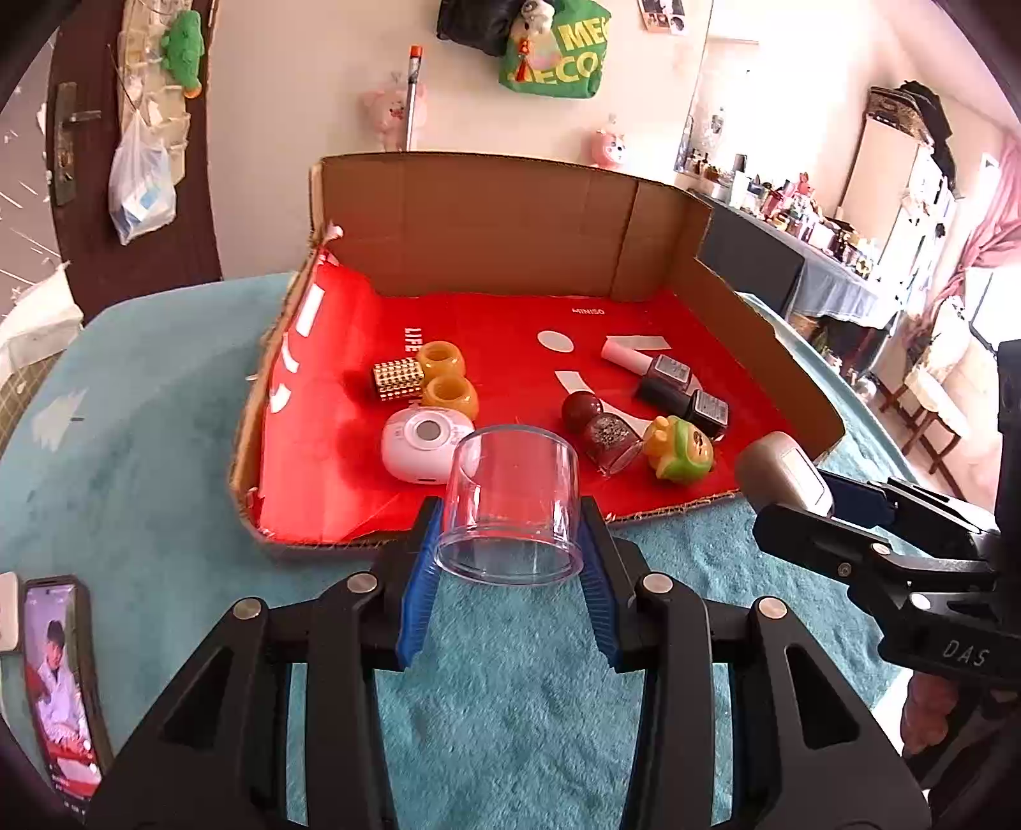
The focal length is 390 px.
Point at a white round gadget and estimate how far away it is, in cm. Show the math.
Position in the image: (420, 436)
Edge pixels: (419, 483), (432, 407)
Apparent size = sqrt((432 - 419)^2 + (483 - 407)^2) = 77 px
Real size ≈ 4.3 cm
Depth = focal length * real size / apparent size = 390 * 4.3 / 77 = 21.8 cm
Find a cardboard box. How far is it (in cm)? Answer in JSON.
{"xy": [427, 223], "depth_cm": 30.9}
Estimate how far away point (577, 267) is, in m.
0.371
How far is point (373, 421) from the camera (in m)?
0.234
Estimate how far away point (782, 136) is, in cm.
121.9
